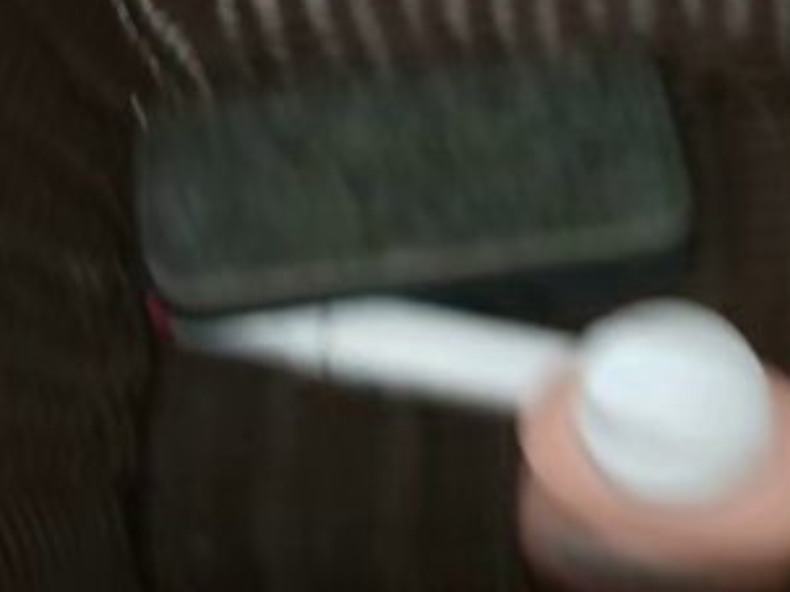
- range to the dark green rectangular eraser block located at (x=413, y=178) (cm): 37.1
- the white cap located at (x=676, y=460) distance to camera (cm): 31.2
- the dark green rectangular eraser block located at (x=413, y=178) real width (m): 0.055
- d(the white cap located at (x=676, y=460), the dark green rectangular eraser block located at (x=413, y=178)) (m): 0.103
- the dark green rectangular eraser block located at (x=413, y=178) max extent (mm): 127
